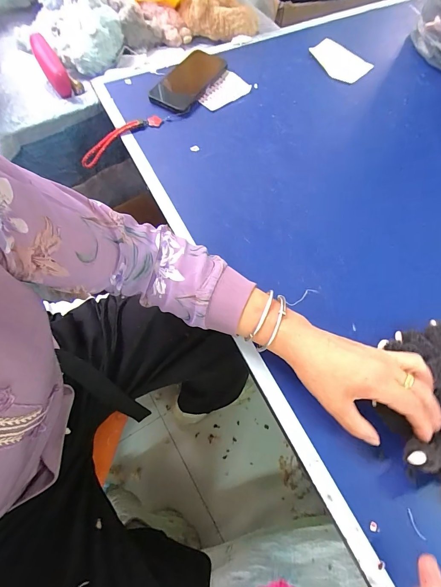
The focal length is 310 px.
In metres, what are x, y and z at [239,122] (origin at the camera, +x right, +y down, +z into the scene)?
(0.033, -0.299, 0.538)

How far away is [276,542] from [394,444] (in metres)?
0.45

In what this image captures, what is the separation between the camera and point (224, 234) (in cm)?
45.3

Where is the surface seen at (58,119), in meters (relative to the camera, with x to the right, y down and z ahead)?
(-0.298, -0.319, 0.568)

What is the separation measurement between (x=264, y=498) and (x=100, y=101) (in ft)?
3.11

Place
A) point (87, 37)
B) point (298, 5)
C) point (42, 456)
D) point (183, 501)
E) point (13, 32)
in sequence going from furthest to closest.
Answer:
1. point (298, 5)
2. point (183, 501)
3. point (13, 32)
4. point (87, 37)
5. point (42, 456)

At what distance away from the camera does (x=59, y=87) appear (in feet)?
1.86

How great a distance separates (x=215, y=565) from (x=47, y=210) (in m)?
0.71

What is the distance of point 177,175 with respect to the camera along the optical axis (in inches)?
19.47

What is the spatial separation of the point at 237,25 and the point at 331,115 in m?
0.28

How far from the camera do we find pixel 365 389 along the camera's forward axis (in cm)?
29.6

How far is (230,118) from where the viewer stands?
0.54m

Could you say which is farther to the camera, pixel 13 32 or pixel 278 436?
pixel 278 436

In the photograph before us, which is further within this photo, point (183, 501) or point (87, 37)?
point (183, 501)

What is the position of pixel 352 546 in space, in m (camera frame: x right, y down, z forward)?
(0.129, 0.248, 0.302)

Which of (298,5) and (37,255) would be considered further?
(298,5)

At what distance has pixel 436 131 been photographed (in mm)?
559

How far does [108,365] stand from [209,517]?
54.0 centimetres

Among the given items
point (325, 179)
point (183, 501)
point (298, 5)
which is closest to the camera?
point (325, 179)

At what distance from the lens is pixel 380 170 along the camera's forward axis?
20.07 inches

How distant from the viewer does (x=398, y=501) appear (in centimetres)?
32.3

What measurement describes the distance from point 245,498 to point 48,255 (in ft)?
2.54

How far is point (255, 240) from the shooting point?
44.9 centimetres
